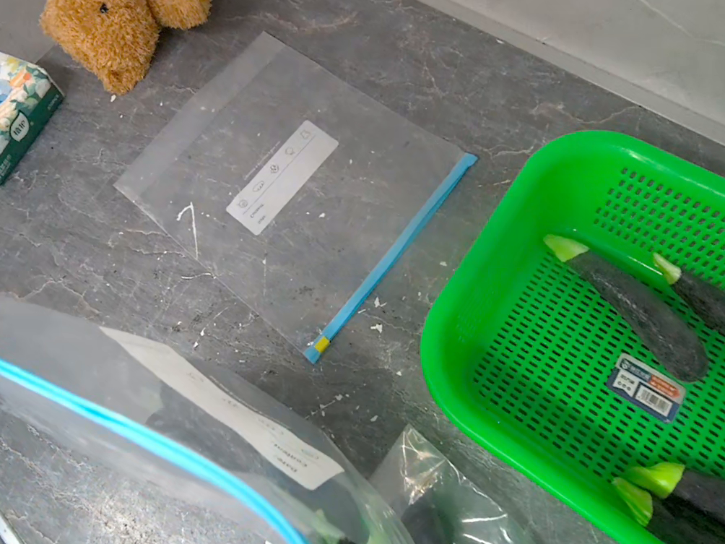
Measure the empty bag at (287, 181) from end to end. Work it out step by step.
Physical size ≈ 26.1 cm
Edge pixels: (214, 275), (359, 91)
Size in pixels = √((359 − 214)² + (275 − 91)²) = 234 px
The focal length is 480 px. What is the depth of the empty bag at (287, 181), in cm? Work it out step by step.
Distance from the camera = focal length × physical size ÷ size in pixels = 480 × 26.1 ÷ 234 = 53.5 cm
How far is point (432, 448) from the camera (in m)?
0.406
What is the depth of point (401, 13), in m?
0.605
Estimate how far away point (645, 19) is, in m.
0.482
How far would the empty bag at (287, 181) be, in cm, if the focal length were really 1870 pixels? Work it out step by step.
Distance from the camera = focal length × physical size ÷ size in pixels = 1870 × 26.1 ÷ 234 = 208.6 cm
